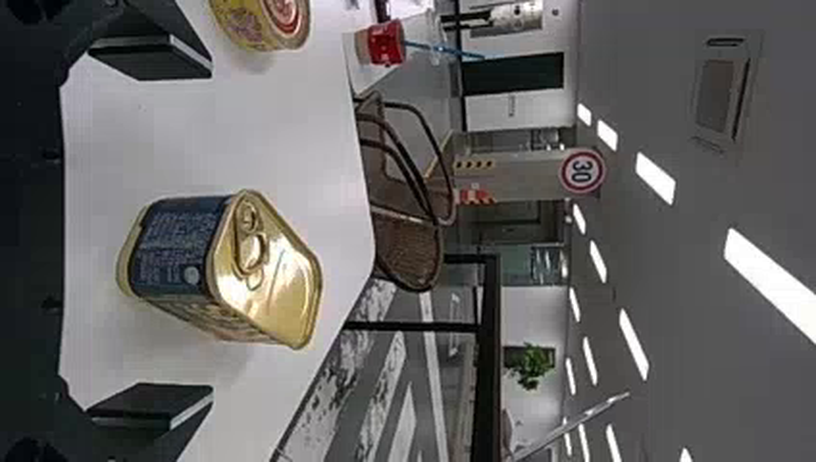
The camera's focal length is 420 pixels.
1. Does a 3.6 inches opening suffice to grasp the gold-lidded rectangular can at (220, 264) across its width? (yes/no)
yes
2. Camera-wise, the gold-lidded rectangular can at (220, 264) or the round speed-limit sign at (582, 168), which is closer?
the gold-lidded rectangular can
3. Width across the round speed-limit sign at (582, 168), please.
around 0.44 meters
